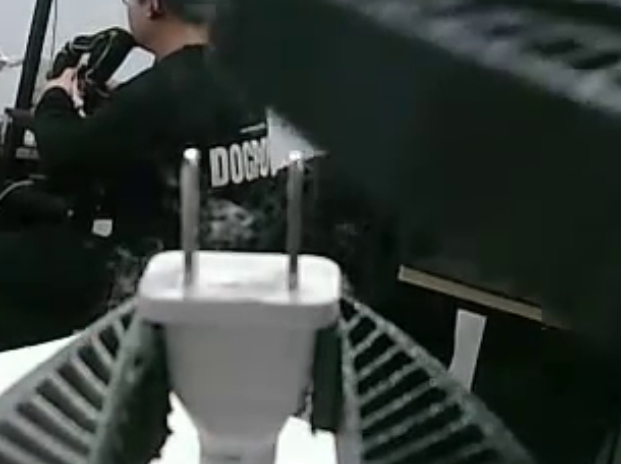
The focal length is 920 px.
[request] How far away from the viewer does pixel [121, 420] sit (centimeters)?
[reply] 10.0 cm.
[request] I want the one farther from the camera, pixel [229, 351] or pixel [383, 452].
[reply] Pixel [229, 351].
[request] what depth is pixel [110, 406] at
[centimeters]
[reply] 10.1 cm.
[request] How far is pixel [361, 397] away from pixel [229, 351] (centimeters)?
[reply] 2.2 cm.
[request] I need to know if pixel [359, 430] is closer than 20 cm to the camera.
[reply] Yes.
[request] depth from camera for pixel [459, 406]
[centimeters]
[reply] 10.4 cm.
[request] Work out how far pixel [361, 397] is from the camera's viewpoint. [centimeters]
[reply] 10.5 cm.
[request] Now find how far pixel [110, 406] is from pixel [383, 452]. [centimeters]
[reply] 3.0 cm.
